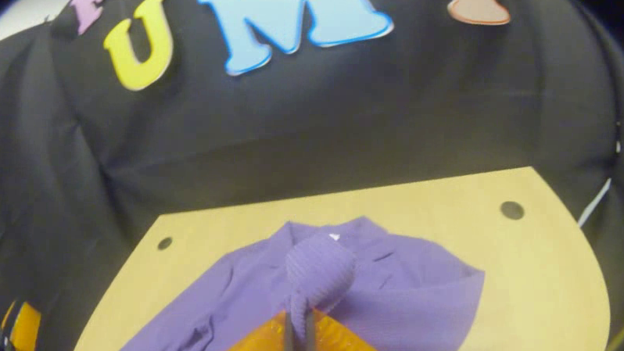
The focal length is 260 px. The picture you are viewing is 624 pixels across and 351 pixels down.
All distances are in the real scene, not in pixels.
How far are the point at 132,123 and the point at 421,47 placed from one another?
0.763m

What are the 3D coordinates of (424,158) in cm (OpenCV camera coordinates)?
(25.0, -4.9, 52.2)

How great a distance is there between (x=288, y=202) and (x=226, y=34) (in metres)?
0.471

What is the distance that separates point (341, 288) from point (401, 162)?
45.5 centimetres

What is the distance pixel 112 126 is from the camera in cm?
60.4

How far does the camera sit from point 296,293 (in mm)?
132

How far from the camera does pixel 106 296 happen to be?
42.2cm

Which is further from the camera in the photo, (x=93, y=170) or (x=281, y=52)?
(x=93, y=170)

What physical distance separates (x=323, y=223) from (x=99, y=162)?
2.976ft

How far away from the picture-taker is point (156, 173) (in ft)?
2.234

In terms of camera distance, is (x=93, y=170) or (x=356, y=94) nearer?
(x=356, y=94)

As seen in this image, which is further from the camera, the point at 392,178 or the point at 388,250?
the point at 392,178

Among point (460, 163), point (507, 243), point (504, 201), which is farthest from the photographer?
point (460, 163)

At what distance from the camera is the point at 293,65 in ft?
1.498

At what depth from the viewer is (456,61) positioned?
38.9cm

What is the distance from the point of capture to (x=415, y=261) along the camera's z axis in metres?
0.347

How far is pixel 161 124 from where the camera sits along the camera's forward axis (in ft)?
1.902

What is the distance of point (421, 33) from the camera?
1.214ft

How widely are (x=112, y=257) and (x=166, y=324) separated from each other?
0.962m

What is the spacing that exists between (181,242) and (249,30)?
0.592 metres

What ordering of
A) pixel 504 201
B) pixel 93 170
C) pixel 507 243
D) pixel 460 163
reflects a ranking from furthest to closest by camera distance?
pixel 93 170
pixel 460 163
pixel 504 201
pixel 507 243

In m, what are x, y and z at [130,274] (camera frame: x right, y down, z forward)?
(-0.484, 0.285, 0.487)

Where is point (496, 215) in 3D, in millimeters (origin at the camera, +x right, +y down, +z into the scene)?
(355, 73, 381)
